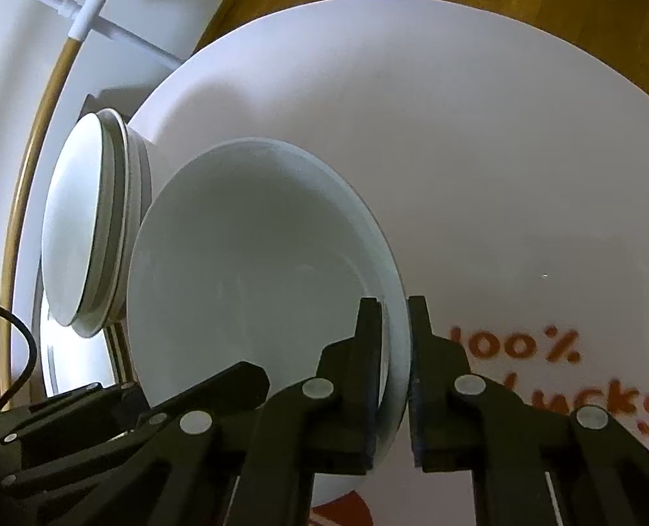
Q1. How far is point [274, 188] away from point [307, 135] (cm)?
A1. About 6.6 centimeters.

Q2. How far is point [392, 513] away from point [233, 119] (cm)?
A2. About 23.4 centimeters.

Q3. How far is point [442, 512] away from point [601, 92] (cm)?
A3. About 18.6 centimeters.

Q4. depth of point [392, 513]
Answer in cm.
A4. The camera is 15.9 centimeters from point [392, 513].

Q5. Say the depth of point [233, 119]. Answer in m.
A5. Somewhere near 0.229 meters.

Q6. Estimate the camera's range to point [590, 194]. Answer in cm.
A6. The depth is 11.6 centimeters.

